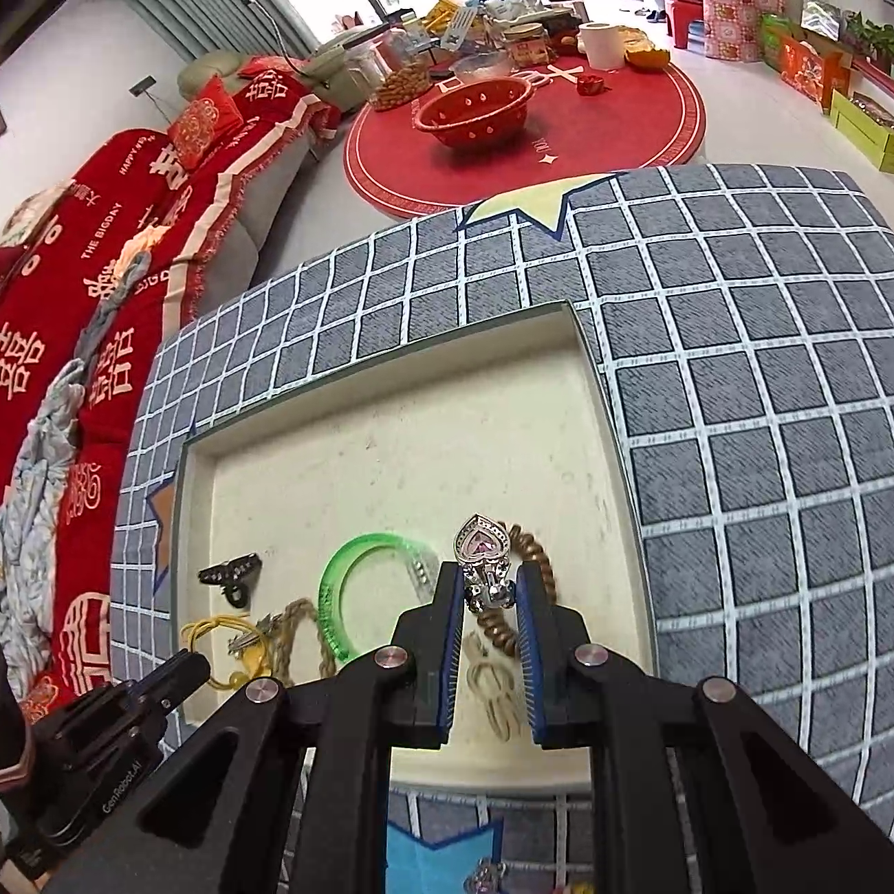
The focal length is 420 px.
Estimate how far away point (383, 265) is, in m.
0.289
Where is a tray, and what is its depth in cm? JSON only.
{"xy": [488, 417], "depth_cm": 21.6}
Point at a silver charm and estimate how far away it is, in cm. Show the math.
Position in the image: (481, 544)
Opposite edges: (475, 515), (495, 607)
Span in pixels = sqrt((495 - 475)^2 + (607 - 515)^2) = 94 px
Actual span: about 3.0 cm
Distance from the camera = focal length * actual span / span in pixels = 420 * 3.0 / 94 = 13.4 cm
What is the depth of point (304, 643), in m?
0.212
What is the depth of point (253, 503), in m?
0.255
